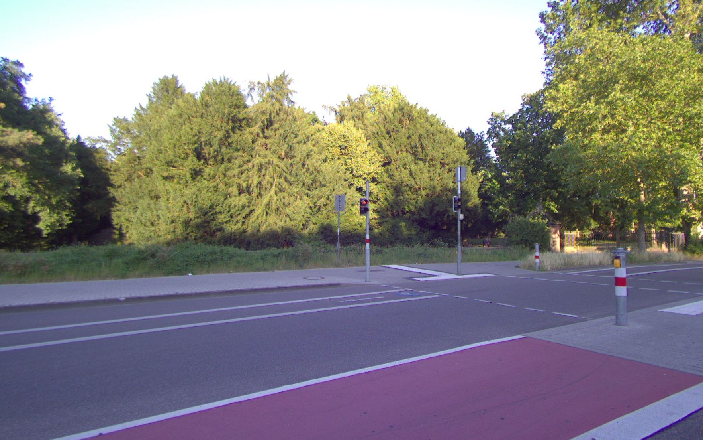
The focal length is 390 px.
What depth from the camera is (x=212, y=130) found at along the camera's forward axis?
3466 cm

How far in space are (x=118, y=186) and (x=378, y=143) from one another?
2725 centimetres

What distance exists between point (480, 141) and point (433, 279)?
50205mm

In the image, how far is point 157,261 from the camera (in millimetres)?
14918

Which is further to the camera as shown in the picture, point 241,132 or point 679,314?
point 241,132

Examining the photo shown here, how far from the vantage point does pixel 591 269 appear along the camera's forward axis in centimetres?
1698

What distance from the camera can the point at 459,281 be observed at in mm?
12759

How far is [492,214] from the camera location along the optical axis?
49669 millimetres

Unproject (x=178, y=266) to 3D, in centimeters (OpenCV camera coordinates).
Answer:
(-663, 170, 1494)

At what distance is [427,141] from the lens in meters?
39.8

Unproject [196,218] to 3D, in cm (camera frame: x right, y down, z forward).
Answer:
(-1228, -11, 3101)

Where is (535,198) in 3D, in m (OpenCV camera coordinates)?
(21.85, -2.41, 46.81)

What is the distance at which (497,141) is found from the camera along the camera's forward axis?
47.1 metres

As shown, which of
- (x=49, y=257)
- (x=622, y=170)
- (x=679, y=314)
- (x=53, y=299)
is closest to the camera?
(x=679, y=314)

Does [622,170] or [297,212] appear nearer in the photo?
[622,170]

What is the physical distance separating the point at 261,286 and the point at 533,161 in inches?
1741

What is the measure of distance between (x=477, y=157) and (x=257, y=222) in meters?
35.5

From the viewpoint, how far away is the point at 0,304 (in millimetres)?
8489

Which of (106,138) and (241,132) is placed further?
(106,138)

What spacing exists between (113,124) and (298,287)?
1608 inches

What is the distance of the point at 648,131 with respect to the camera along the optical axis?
2457 cm

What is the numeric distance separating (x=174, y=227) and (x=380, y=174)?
20.8m

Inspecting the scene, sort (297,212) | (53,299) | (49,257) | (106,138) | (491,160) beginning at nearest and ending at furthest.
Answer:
(53,299) < (49,257) < (297,212) < (106,138) < (491,160)
